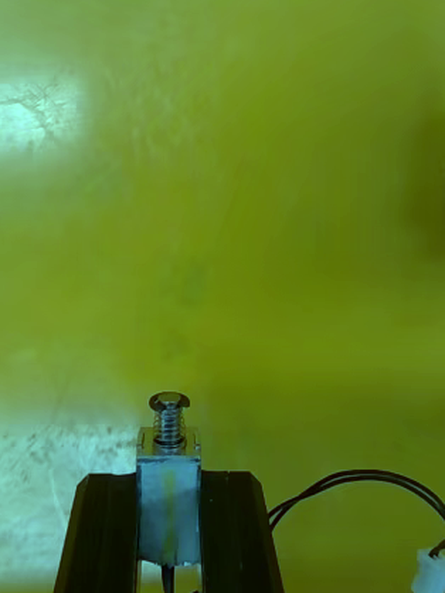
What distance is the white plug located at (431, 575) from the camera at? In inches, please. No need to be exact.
6 inches
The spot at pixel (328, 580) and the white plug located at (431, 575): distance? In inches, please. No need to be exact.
1 inch
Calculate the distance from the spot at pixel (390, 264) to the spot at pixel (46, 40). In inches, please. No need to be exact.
3 inches
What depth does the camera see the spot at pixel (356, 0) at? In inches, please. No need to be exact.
4 inches
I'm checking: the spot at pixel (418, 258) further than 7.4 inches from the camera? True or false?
false
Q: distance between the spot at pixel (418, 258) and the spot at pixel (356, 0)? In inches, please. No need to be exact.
2 inches
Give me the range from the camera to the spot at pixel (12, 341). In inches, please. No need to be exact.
5 inches
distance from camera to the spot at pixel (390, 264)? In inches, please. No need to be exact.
5 inches
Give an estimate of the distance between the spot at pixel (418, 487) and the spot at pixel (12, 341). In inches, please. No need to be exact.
4 inches
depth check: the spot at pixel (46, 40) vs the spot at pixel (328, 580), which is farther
the spot at pixel (328, 580)
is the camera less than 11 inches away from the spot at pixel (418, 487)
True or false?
true
